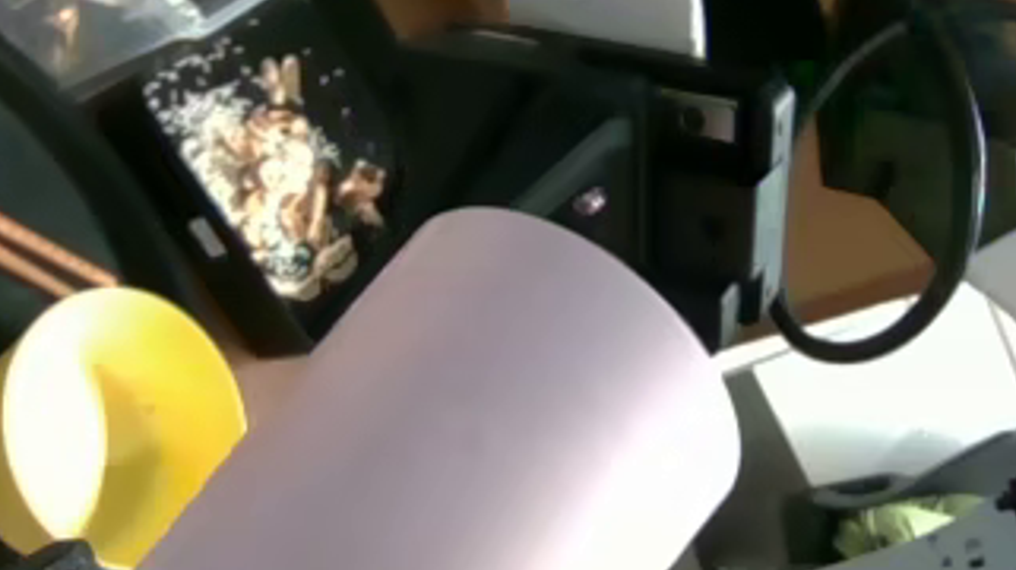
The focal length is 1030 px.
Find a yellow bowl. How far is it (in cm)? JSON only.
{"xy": [109, 410], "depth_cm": 47.1}
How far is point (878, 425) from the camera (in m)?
2.88
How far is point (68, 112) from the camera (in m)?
0.49
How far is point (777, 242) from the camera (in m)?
0.26
